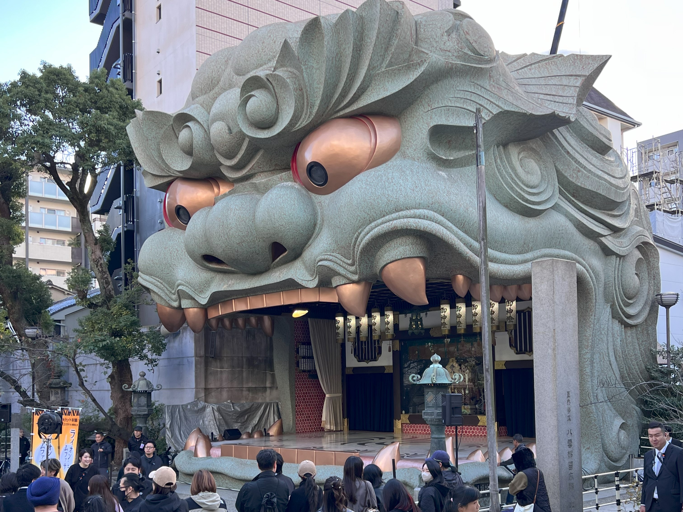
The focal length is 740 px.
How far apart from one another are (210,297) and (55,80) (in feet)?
25.2

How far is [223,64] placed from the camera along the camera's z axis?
15.7m

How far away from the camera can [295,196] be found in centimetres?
1352

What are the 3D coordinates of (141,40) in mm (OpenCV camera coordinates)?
(-6418, -6926, 23750)

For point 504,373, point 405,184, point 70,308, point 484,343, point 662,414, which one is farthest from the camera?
point 70,308

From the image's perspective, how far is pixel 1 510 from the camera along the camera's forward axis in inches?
256

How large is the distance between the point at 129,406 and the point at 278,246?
7878 mm

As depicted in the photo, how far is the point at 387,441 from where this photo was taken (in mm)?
17484

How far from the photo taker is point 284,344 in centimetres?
1997

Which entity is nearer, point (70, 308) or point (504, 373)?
point (504, 373)

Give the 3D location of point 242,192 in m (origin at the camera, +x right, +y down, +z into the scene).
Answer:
(-1.99, -1.27, 14.84)

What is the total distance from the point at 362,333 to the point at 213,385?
161 inches

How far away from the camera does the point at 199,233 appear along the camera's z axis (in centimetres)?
1478

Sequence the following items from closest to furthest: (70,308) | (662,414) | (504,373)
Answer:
(662,414)
(504,373)
(70,308)

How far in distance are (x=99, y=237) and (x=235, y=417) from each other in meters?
6.75

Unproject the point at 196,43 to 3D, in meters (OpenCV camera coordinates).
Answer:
(-4.03, -5.92, 20.55)

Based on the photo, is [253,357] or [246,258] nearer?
[246,258]

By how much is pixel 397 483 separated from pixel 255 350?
14501mm

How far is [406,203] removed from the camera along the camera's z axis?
12352mm

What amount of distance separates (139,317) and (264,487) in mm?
15683

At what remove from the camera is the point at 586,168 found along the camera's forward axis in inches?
570

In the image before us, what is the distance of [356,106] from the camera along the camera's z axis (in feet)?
42.6

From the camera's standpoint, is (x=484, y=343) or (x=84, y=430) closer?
(x=484, y=343)
